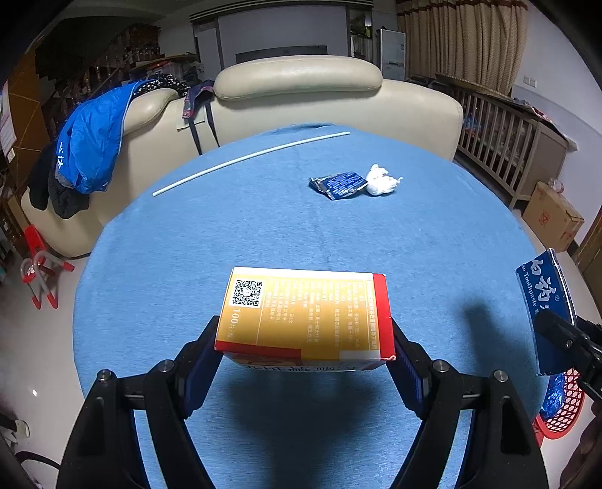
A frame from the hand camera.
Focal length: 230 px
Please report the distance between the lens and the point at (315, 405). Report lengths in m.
0.169 m
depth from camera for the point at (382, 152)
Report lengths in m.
0.507 m
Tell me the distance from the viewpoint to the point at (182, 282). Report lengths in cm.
26.8 cm
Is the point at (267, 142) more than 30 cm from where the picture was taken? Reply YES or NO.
YES
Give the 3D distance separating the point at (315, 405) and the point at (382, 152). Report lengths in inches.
21.6 in
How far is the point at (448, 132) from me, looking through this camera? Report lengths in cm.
61.3 cm
